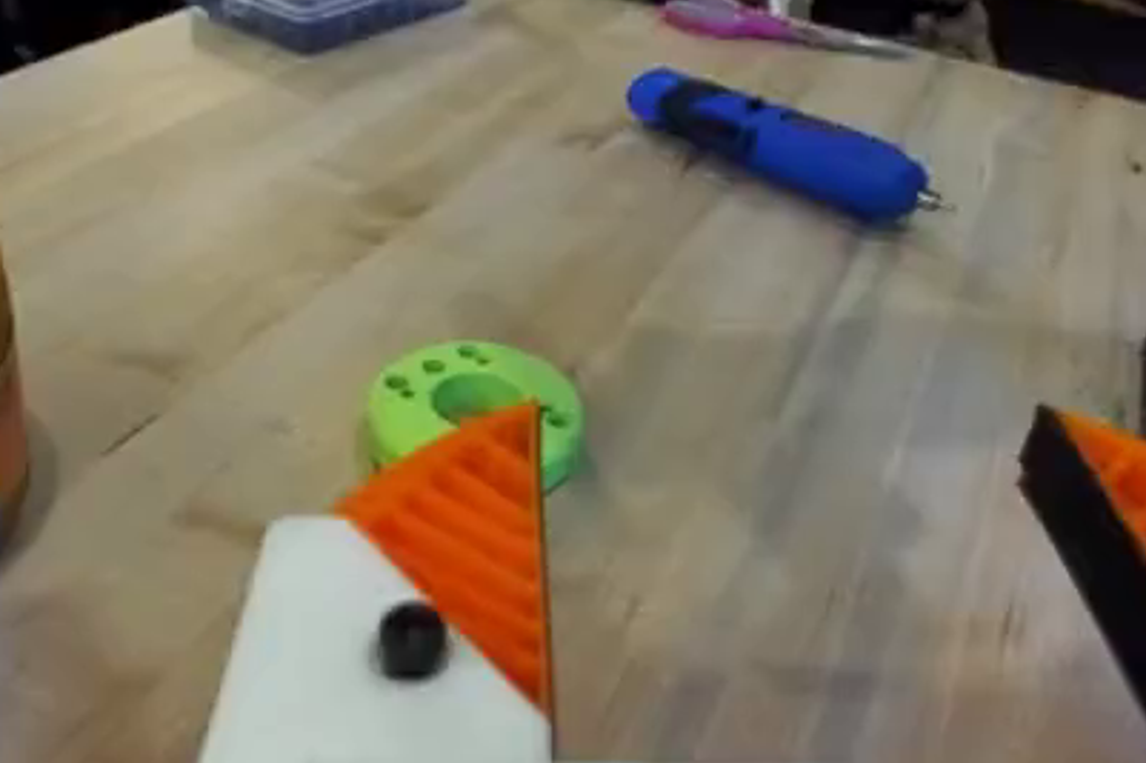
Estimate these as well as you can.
* **closest to lens, the green disc seen at (452, 381) or the screwdriver seen at (833, 164):** green disc
* **d(the screwdriver seen at (833, 164), the green disc seen at (452, 381)) (mm):** 309
* **width of the screwdriver seen at (833, 164) (mm):** 44
* **longest extent of the screwdriver seen at (833, 164) (mm):** 216
